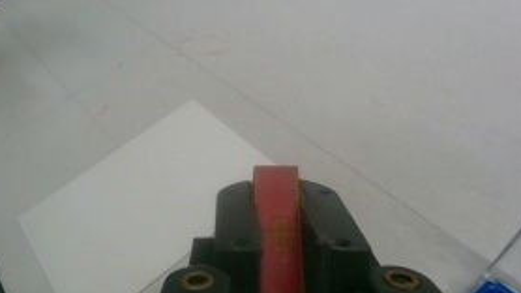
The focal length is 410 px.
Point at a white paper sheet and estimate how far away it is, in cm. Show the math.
Pixel: (113, 228)
Edges: (49, 277), (236, 136)
Span in the image = √((236 - 49)² + (277 - 136)²) = 234 px
Physical span ≈ 14.5 cm
Distance = focal length × physical span / span in the image = 410 × 14.5 / 234 = 25.4 cm
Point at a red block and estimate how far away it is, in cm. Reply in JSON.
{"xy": [274, 179], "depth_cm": 10.6}
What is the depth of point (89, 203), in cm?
26.6
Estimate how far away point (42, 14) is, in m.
0.426
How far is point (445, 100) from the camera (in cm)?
25.8
